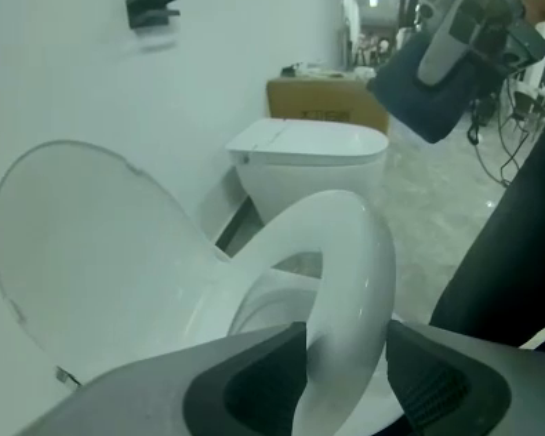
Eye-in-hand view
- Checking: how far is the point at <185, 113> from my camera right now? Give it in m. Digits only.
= 0.815
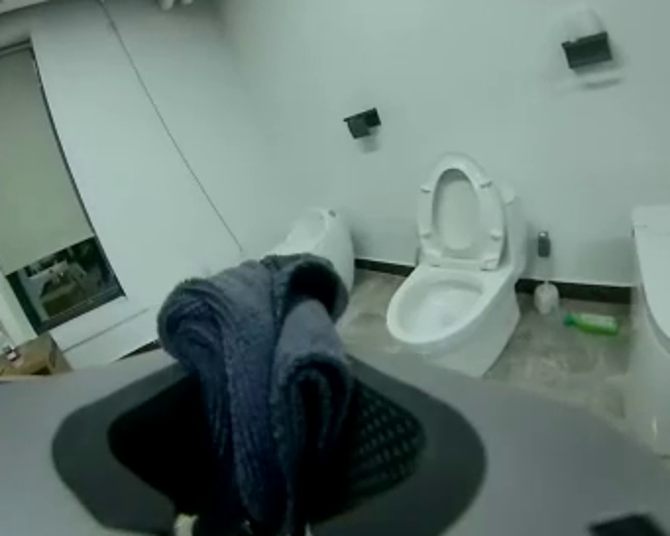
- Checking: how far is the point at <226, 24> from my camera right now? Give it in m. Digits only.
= 1.823
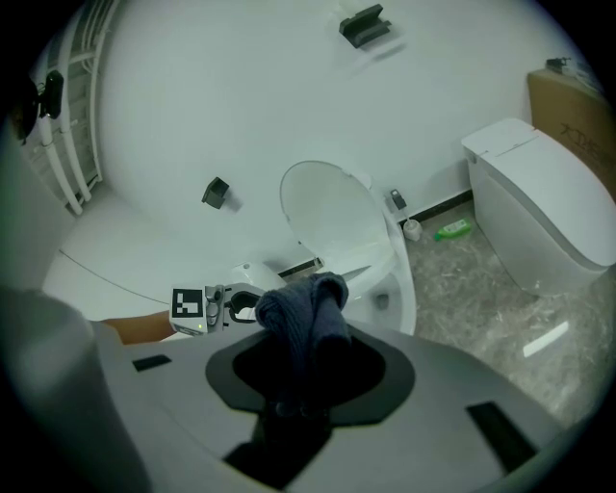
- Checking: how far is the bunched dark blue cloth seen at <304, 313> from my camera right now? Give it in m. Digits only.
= 0.086
